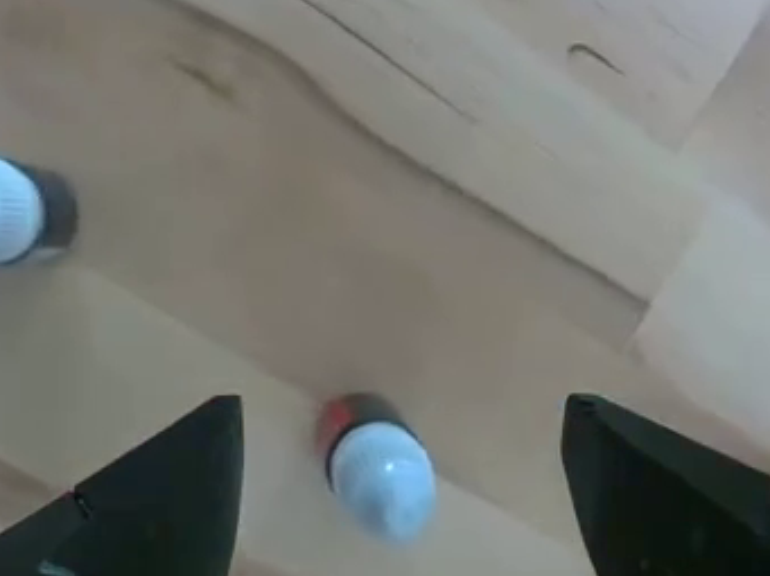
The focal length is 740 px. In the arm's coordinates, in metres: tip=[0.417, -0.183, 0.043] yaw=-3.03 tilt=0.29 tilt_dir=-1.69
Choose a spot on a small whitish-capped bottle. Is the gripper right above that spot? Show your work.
Small whitish-capped bottle: pixel (378, 473)
Spot straight below the gripper: (382, 378)
Error right in the image: about -0.006 m
Error up in the image: about -0.009 m
Image right, in the arm's axes = (cos(yaw), sin(yaw)) = (cos(-3.03), sin(-3.03)) = (-0.994, -0.111)
Image up, in the arm's axes = (-sin(yaw), cos(yaw)) = (0.111, -0.994)
Move = error right * image right + error up * image up = -0.006 * (-0.994, -0.111) + (-0.009) * (0.111, -0.994) = (0.005, 0.010) m
New position = tip + move = (0.417, -0.183) + (0.005, 0.010) = (0.422, -0.173) m
Distance to move = sqrt(0.005^2 + 0.010^2) = 0.011 m
Lined up (within 0.02 m)? 0.011 < 0.02, so yes
